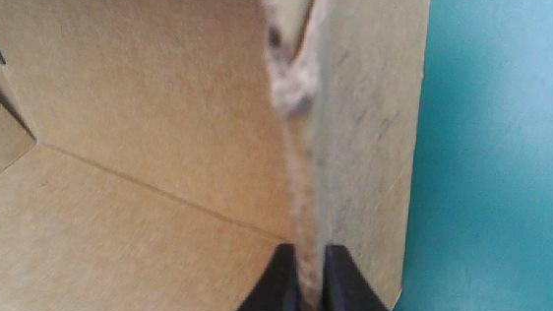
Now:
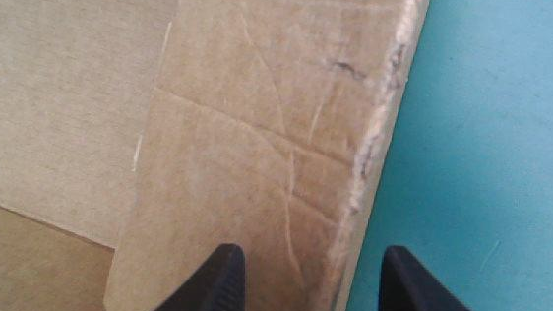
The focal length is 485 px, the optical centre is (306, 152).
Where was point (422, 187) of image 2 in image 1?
[475, 171]
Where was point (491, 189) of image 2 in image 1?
[542, 172]
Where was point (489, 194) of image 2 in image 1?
[540, 177]
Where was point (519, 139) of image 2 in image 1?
out of view
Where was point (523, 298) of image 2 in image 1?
out of view
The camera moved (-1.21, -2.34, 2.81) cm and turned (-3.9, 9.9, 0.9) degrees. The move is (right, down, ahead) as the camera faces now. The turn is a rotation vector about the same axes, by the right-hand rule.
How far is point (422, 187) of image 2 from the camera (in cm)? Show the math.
Same point in image 1: (475, 171)
Lens distortion: small
Corrected for the turn = (475, 171) rotated by (3.9, -9.9, -0.9) degrees = (385, 136)
Parallax in y = 136 - 187 = -51 px
Pixels from centre = 136 - 152 = -16 px
Depth = (focal length × move down - pixels from centre × move ahead) / parallax = (485 × (-2.34) - (-16) × 2.81) / (-51) = (-1134.9 - (-44.96)) / (-51) = -1089.94 / (-51) = 21.4 cm
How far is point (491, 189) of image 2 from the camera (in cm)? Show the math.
Same point in image 1: (542, 172)
Lens distortion: small
Corrected for the turn = (542, 172) rotated by (3.9, -9.9, -0.9) degrees = (445, 136)
Parallax in y = 136 - 189 = -53 px
Pixels from centre = 136 - 152 = -16 px
Depth = (focal length × move down - pixels from centre × move ahead) / parallax = (485 × (-2.34) - (-16) × 2.81) / (-53) = (-1134.9 - (-44.96)) / (-53) = -1089.94 / (-53) = 20.6 cm
